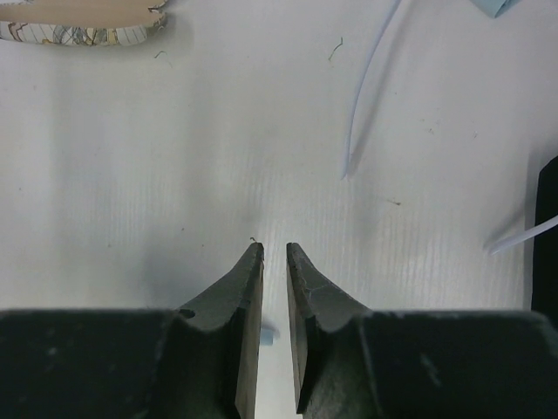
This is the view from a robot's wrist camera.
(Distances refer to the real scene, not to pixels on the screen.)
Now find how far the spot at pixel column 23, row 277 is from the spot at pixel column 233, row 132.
23.8 centimeters
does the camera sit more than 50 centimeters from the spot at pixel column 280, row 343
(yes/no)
no
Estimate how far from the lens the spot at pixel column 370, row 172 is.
22.7 centimeters
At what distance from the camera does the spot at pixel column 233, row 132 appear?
25.0 centimeters
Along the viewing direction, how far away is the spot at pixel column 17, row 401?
2.9 centimeters
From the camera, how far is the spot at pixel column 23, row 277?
30.7 centimeters
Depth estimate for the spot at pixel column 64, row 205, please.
29.2 centimeters
